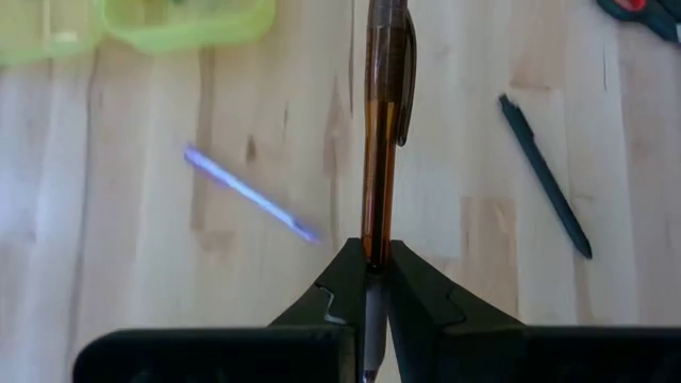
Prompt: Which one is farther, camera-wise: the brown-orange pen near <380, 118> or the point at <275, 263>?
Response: the point at <275, 263>

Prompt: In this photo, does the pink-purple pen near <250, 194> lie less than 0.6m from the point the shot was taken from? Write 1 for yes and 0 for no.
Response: 1

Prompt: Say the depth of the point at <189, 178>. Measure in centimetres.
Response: approx. 28.5cm

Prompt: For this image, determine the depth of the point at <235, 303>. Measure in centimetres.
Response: approx. 27.2cm

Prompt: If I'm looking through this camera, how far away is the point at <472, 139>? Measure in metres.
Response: approx. 0.280m

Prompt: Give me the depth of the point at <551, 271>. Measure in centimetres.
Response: approx. 26.5cm

